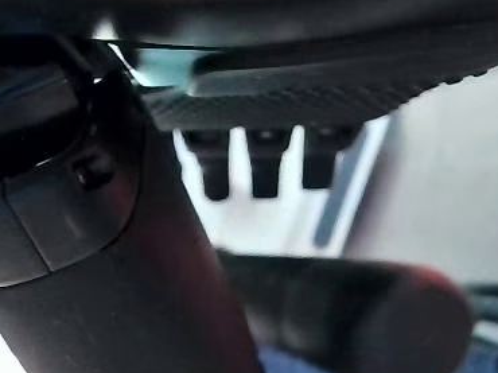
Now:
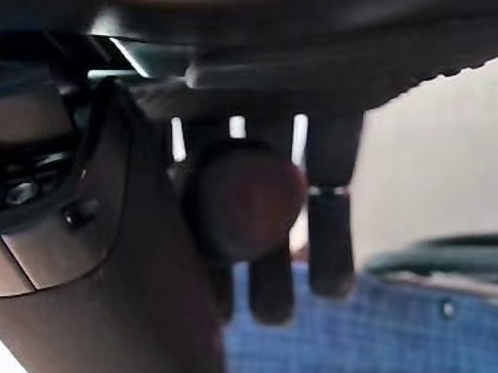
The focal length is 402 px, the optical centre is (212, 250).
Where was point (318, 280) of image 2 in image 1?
moved
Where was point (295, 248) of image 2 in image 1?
hidden
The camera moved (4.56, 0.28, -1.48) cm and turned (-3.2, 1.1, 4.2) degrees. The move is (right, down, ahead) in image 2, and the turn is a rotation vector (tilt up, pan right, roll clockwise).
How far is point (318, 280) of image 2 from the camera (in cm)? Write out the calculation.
Same point in image 1: it moved, so can't triangulate
Estimated depth ≈ 13.5 cm
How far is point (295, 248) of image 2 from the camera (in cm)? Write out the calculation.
Same point in image 1: hidden, so can't triangulate
Estimated depth ≈ 15.9 cm
